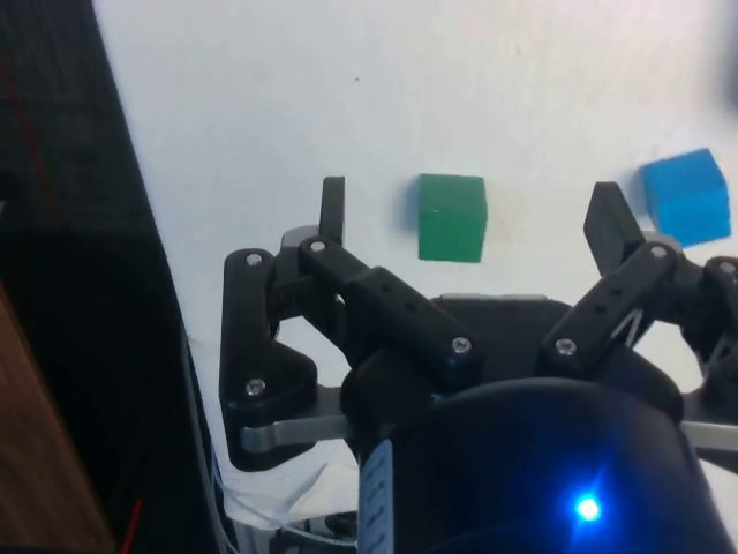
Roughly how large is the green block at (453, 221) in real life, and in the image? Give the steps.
Real size ~ 6.6 cm
Endpoints: (453, 176), (453, 260)
Apparent size = 260 - 176 = 84 px
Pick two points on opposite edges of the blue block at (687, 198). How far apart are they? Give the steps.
Real size ~ 6.6 cm
Endpoints: (677, 156), (698, 243)
Apparent size = sqrt((698 - 677)**2 + (243 - 156)**2) = 89 px
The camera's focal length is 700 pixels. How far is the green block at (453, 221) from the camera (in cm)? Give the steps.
Depth = focal length * real size / apparent size = 700 * 6.6 / 84 = 55.0 cm
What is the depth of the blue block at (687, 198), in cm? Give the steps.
Depth = focal length * real size / apparent size = 700 * 6.6 / 89 = 51.9 cm
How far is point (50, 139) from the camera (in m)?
1.49
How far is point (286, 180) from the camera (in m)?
0.57
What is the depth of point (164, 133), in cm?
54.9
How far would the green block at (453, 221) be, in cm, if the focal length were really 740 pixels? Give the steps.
Depth = focal length * real size / apparent size = 740 * 6.6 / 84 = 58.1 cm
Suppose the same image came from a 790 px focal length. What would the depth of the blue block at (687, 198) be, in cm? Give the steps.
Depth = focal length * real size / apparent size = 790 * 6.6 / 89 = 58.6 cm
